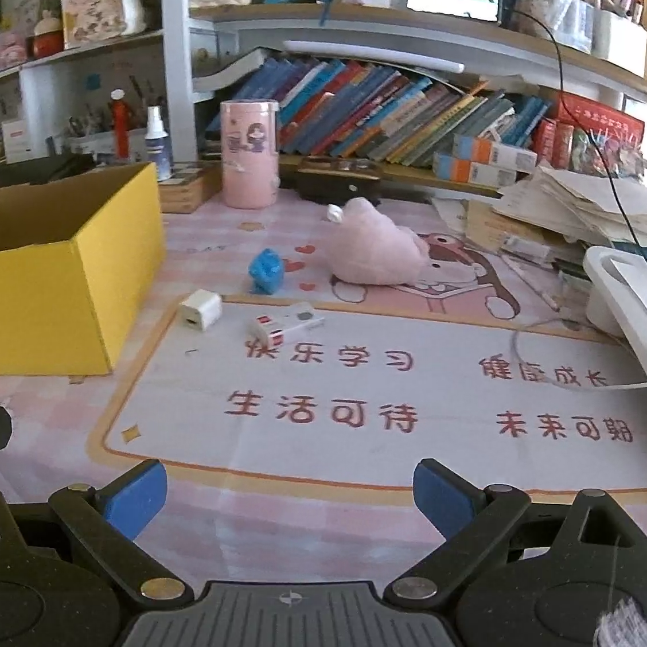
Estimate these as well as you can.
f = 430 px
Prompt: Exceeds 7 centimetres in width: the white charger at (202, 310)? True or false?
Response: false

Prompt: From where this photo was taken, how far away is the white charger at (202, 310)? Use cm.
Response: I'd estimate 35.1 centimetres.

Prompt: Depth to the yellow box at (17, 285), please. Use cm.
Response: 26.2 centimetres or so.

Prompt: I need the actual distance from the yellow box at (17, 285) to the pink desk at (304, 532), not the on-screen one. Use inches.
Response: My estimate is 10.0 inches.

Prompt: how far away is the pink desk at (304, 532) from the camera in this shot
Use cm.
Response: About 22.7 centimetres from the camera.

